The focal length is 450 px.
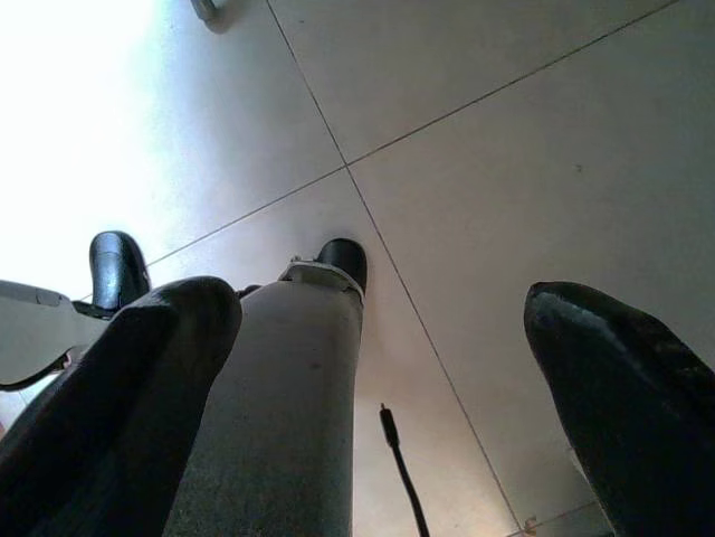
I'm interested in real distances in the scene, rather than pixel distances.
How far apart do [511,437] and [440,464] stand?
105 millimetres

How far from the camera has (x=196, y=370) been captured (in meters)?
0.081

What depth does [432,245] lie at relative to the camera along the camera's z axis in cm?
59.4

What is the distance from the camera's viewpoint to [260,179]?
59.1 centimetres

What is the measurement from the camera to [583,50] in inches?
22.14

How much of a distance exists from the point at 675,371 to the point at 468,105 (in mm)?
563

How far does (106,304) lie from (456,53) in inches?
21.78

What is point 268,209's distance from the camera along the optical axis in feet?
1.951

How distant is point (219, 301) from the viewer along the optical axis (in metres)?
0.095

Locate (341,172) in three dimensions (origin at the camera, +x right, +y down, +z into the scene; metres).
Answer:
(-0.021, -0.117, 0.587)

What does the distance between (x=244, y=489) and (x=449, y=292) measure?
529mm

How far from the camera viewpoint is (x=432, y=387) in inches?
24.35

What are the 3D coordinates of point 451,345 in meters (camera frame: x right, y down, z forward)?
(0.127, 0.110, 0.609)

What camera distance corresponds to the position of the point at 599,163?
1.889 feet
